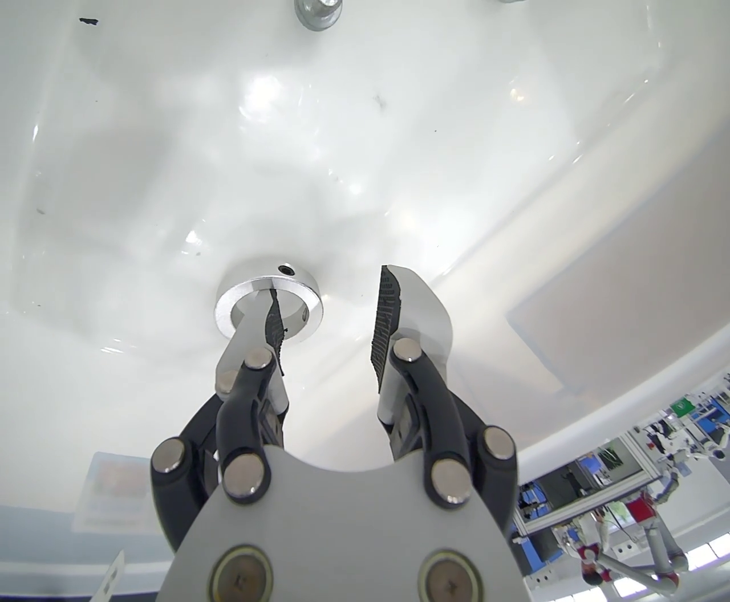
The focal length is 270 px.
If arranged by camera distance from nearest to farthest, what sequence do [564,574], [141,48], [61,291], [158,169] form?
1. [141,48]
2. [158,169]
3. [61,291]
4. [564,574]

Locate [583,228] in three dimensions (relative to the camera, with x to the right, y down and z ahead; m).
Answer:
(0.149, -0.040, 0.165)

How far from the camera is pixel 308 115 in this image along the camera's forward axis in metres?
0.09

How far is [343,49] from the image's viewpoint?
0.274ft

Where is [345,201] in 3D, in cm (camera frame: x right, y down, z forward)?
(-0.2, -3.8, 11.7)

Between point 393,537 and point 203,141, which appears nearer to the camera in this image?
point 393,537

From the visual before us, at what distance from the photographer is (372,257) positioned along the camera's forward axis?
0.14 metres

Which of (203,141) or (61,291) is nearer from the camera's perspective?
(203,141)

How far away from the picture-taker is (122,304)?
0.13 metres

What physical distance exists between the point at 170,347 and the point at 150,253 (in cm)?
6.2

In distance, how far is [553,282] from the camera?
18.9 centimetres

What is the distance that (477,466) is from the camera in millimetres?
65

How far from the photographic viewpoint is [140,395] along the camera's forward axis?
0.563ft

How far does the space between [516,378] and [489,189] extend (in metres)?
0.13

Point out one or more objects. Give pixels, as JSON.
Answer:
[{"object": "silver collar ring", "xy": [251, 287]}]

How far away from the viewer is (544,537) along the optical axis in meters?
2.49

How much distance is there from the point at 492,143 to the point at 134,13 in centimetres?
12.9

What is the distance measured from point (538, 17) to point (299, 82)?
89 mm
